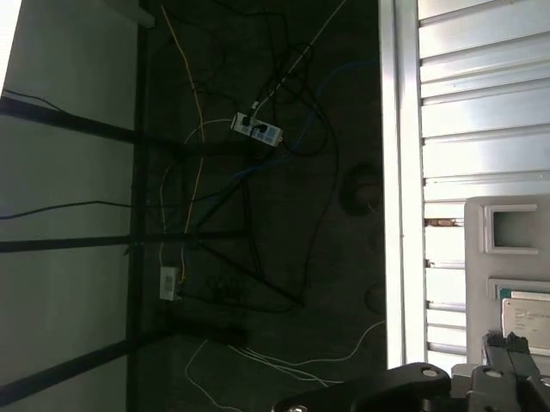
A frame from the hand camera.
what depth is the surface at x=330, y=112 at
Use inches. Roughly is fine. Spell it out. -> forty-one inches
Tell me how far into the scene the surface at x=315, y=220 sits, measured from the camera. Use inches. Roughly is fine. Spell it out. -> forty-two inches
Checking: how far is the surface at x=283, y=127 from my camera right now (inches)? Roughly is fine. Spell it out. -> forty-four inches
